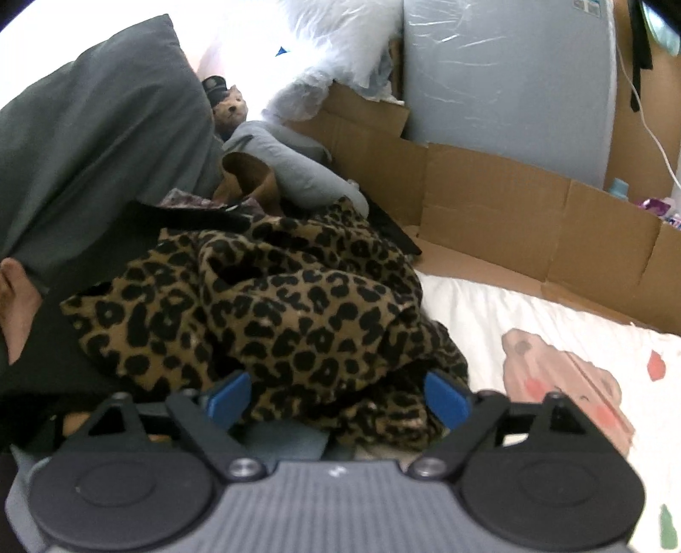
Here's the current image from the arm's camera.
Locate a crumpled leopard-print garment and estimate the distance from the camera (m).
Answer: (272, 311), 0.234 m
Looking at this photo, what's the depth of the small plush bear in m?
Answer: About 0.498 m
Guess how far the spot at (522, 352) is from the lens. [m]
Answer: About 0.391 m
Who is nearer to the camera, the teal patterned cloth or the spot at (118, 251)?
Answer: I can't see the teal patterned cloth here.
At which pixel can you see a dark grey pillow, and how far away, in m?
Answer: (97, 140), 0.289 m
